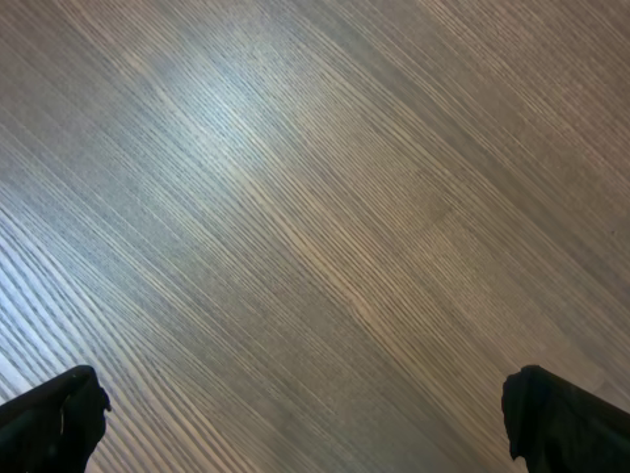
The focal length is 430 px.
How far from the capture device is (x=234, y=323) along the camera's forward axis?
11.47 inches

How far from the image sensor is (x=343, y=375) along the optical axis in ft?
0.96

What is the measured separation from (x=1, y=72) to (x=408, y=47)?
282mm

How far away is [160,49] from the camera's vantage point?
11.54 inches

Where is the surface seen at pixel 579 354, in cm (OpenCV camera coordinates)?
(18.7, 8.3, 29.9)

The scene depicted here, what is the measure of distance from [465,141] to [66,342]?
1.011 feet

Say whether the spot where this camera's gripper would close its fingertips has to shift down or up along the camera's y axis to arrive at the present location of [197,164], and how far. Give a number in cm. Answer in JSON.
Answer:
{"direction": "up", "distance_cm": 8.3}

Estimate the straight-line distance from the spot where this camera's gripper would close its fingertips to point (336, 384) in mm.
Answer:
210

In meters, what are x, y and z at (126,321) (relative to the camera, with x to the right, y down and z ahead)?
(-0.129, 0.058, 0.289)

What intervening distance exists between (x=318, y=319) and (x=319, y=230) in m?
0.06

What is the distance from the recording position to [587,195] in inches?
11.87

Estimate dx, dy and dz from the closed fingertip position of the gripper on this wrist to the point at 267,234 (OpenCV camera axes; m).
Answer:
(-0.031, -0.035, 0.198)

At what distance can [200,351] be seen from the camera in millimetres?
290

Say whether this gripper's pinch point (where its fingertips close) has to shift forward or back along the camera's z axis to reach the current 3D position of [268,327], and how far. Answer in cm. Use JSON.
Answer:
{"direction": "forward", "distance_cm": 19.7}

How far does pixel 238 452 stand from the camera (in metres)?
0.29

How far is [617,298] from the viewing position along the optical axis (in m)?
0.30

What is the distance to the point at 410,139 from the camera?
0.978ft

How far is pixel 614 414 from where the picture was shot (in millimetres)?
70

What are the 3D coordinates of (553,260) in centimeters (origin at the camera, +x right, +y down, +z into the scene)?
(16.8, 1.7, 30.0)

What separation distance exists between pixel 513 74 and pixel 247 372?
0.919 feet

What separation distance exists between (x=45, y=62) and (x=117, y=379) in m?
0.22

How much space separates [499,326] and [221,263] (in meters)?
0.20
